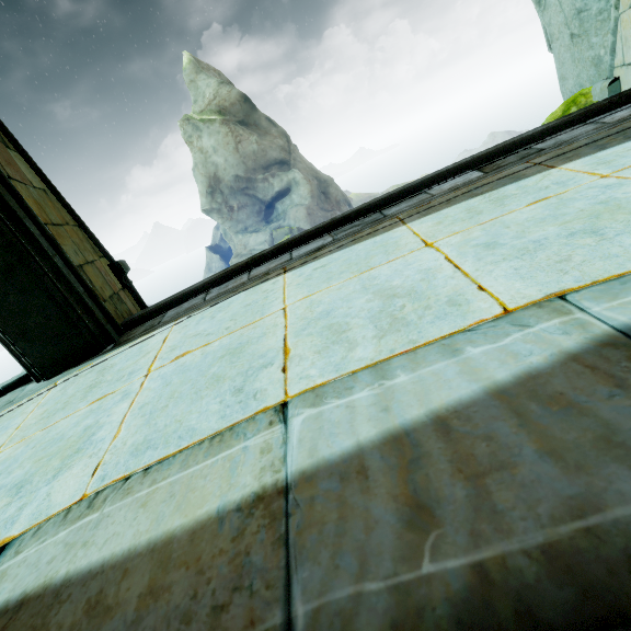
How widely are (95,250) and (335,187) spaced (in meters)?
41.5

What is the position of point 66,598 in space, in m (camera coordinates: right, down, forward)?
(-0.56, 0.63, 0.78)

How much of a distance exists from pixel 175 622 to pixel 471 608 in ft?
1.66

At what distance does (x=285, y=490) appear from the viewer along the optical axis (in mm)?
784

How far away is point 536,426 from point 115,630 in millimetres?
882

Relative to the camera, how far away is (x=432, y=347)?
1029mm

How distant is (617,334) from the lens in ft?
2.54

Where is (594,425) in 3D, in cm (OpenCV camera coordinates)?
(49, 19, 61)

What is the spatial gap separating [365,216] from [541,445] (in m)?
3.13

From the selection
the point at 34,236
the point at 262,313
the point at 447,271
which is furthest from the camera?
the point at 34,236

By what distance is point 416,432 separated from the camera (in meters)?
0.77

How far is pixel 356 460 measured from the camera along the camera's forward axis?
772 millimetres

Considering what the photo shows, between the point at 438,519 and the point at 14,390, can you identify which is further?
the point at 14,390

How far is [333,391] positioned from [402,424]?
0.92 feet

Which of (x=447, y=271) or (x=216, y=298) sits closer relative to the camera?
(x=447, y=271)

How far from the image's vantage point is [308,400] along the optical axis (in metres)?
1.06

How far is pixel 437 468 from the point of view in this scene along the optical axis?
2.20ft

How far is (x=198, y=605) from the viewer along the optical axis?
0.63 meters

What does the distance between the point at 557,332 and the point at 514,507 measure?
493mm

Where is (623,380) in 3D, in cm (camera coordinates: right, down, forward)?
(59, 12, 67)

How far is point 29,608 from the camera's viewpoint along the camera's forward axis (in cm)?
80

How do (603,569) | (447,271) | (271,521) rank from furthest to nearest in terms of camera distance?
(447,271), (271,521), (603,569)

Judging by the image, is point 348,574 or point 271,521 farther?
point 271,521
